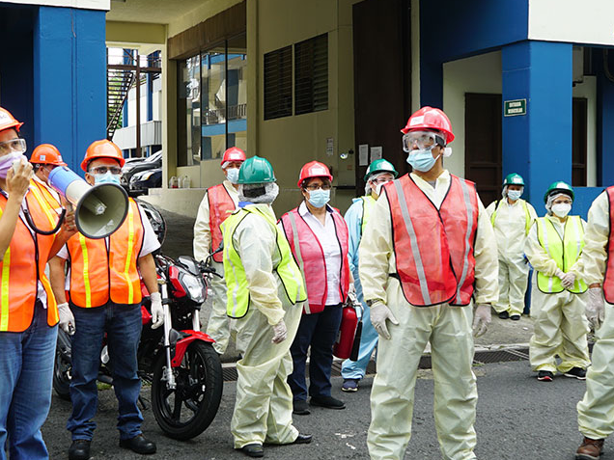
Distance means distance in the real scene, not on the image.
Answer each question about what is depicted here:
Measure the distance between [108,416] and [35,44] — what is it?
4.24 meters

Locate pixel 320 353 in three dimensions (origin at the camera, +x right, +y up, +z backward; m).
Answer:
(0.11, -0.97, -6.86)

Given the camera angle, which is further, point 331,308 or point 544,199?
point 544,199

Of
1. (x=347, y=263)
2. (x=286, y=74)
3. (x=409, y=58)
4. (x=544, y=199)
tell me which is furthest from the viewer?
(x=286, y=74)

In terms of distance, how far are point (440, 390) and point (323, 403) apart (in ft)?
6.07

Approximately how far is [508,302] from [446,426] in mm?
6234

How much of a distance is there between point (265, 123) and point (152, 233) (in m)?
12.0

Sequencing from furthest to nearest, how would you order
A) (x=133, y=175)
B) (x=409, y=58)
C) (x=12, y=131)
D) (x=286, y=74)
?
(x=133, y=175) → (x=286, y=74) → (x=409, y=58) → (x=12, y=131)

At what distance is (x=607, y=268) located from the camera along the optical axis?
5711 mm

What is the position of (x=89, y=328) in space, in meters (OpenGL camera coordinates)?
(-1.37, -0.62, -5.39)

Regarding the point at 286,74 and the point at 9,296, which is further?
the point at 286,74

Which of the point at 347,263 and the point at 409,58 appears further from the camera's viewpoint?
the point at 409,58

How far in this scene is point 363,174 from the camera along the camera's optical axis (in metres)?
13.9

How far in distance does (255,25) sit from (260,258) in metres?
12.8

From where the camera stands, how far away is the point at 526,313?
11498mm

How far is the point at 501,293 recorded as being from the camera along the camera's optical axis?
36.6ft

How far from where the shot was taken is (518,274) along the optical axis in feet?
36.3

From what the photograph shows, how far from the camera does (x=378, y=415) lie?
501 cm

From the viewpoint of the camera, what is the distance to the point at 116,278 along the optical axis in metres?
5.39

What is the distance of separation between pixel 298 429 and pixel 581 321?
10.3 ft

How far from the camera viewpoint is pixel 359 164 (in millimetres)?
14019

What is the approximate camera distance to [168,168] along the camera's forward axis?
22.7 metres

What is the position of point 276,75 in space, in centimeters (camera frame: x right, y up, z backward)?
(-60, 302, -1690)
